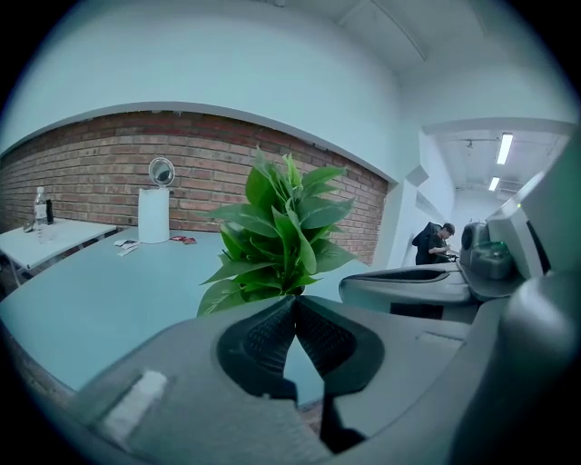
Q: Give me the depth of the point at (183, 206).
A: around 61.9 cm
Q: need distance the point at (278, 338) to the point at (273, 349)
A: around 0.8 cm
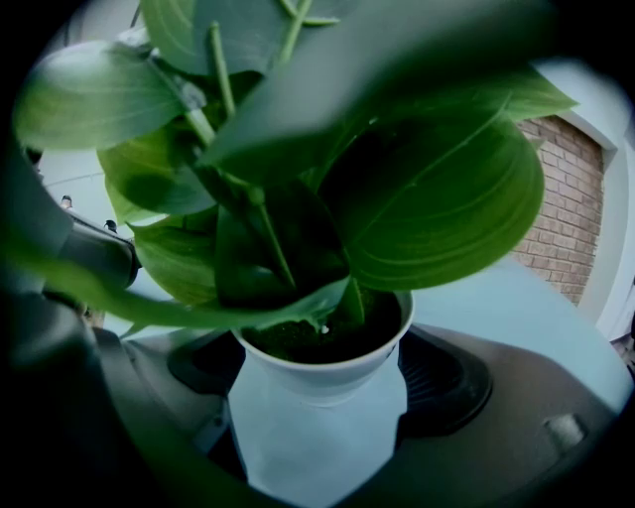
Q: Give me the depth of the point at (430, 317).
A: around 16.5 cm
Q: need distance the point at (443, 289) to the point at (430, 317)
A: around 9.1 cm
